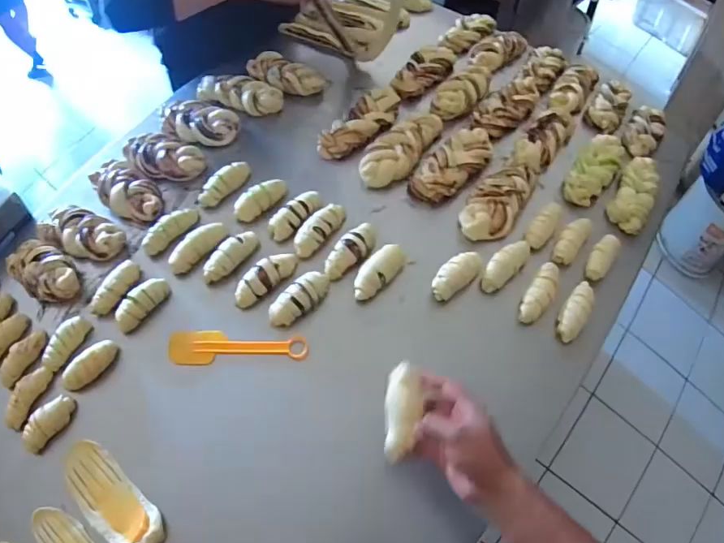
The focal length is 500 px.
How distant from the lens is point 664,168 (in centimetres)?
79.7

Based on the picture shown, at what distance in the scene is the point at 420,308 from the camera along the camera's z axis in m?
0.68

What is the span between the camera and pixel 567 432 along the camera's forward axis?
1384mm

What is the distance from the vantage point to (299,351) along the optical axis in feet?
2.09

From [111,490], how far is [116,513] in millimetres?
33

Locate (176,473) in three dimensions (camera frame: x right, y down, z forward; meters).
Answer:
(-0.229, 0.239, 0.542)

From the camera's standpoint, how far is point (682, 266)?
1.69m

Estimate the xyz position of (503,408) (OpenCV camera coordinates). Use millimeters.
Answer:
(184, 173, 608)

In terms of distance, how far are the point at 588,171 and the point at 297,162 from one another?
496 millimetres

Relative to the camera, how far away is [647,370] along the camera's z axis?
4.989 ft

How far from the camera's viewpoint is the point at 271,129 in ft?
2.93

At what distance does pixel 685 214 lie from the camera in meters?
1.63

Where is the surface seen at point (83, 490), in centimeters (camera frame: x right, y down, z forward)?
(-37.3, 27.5, 53.9)

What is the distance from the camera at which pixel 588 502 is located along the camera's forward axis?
1295 millimetres

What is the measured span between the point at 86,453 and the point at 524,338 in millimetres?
624

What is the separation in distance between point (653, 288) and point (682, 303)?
14.2 centimetres
